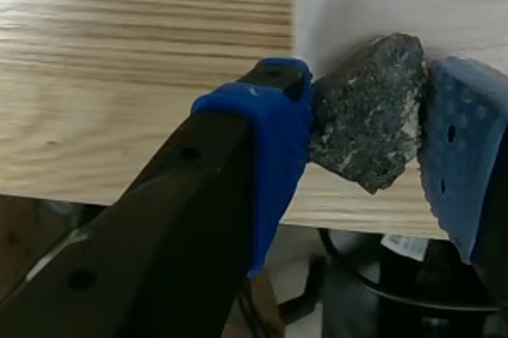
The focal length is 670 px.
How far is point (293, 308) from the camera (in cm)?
93.7
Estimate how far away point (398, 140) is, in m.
0.144
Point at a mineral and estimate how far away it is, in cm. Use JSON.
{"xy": [369, 104], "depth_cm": 14.1}
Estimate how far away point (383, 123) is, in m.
0.143
